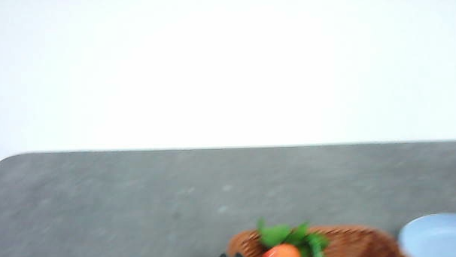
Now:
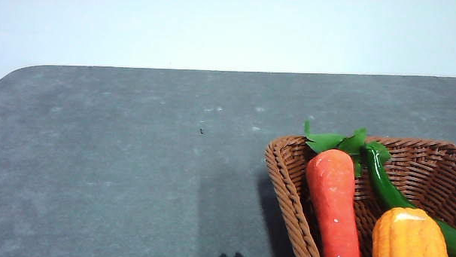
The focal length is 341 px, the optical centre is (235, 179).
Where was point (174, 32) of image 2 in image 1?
[148, 119]
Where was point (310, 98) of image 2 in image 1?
[270, 173]
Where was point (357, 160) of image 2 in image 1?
[303, 247]
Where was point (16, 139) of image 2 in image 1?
[11, 237]
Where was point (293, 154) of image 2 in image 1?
[251, 246]
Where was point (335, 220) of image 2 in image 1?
out of view
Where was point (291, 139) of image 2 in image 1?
[249, 233]
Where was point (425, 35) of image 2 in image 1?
[364, 111]
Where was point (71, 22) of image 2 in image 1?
[54, 116]
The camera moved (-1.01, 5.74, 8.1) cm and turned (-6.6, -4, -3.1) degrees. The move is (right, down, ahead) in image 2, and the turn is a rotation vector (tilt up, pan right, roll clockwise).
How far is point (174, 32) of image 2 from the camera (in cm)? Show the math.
In image 1: (148, 119)
Lens distortion: small
With the camera's turn undone = (148, 119) rotated by (6.6, 4, 3.1) degrees = (175, 75)
Parallax in y = 75 - 32 = 43 px
Pixels from centre = 75 - 179 = -104 px
Depth = (focal length * move down - pixels from centre * move ahead) / parallax = (341 * 5.74 - (-104) * 8.1) / 43 = (1957.34 - (-842.4)) / 43 = 2799.74 / 43 = 65.1 cm
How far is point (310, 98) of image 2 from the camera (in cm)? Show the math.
In image 1: (270, 173)
Lens distortion: small
With the camera's turn undone = (270, 173) rotated by (6.6, 4, 3.1) degrees = (296, 136)
Parallax in y = 136 - 98 = 38 px
Pixels from centre = 136 - 179 = -43 px
Depth = (focal length * move down - pixels from centre * move ahead) / parallax = (341 * 5.74 - (-43) * 8.1) / 38 = (1957.34 - (-348.3)) / 38 = 2305.64 / 38 = 60.7 cm
